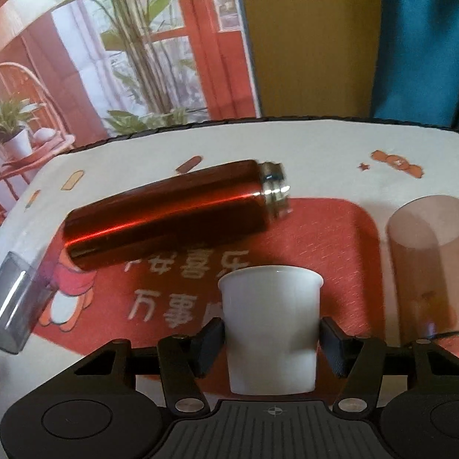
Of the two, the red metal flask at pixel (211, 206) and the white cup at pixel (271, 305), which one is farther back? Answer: red metal flask
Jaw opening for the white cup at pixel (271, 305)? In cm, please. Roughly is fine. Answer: 4
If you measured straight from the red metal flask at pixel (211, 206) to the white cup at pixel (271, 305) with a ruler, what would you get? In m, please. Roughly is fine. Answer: 0.10
